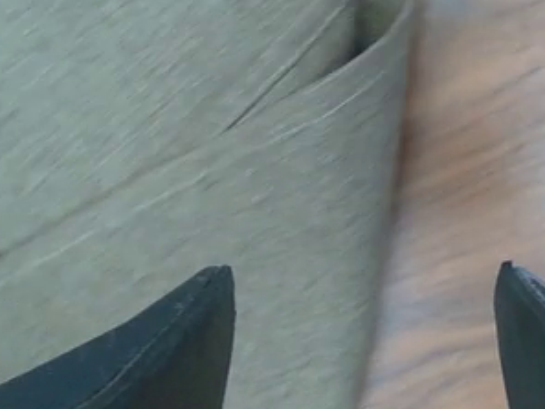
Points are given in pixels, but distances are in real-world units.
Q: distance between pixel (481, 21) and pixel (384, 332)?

The straight-line distance between pixel (481, 21) and pixel (384, 332) is 4.3 inches.

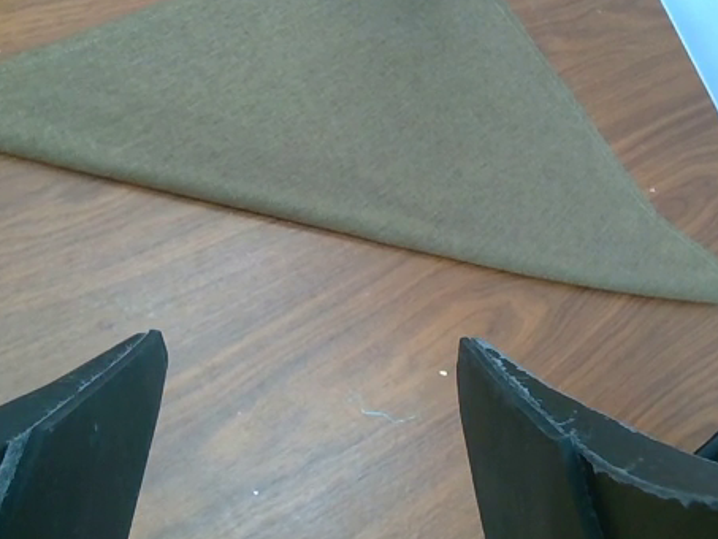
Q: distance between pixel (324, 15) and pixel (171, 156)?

The straight-line distance between pixel (324, 15) and pixel (171, 156) is 6.7 inches.

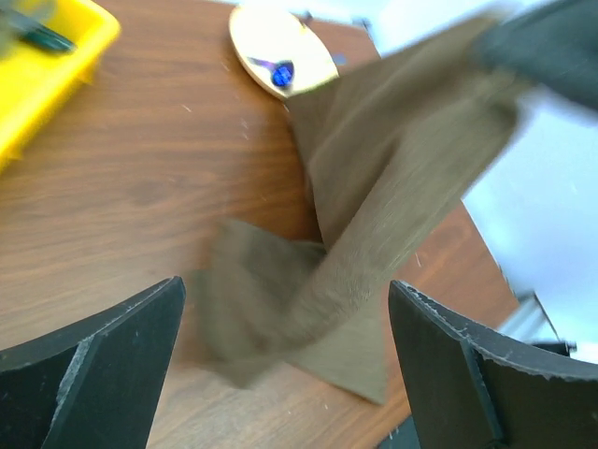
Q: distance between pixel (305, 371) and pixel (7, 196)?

The straight-line distance between pixel (305, 371) and pixel (7, 196) is 13.7 inches.

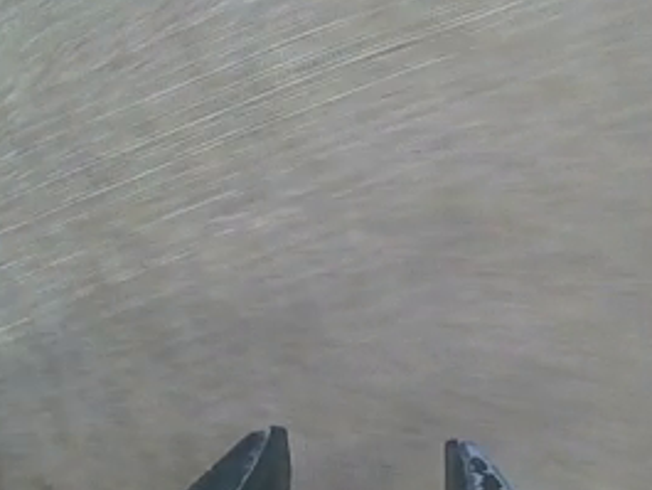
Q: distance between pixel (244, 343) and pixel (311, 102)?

The straight-line distance between pixel (244, 343) and pixel (311, 102) is 2.1 inches.

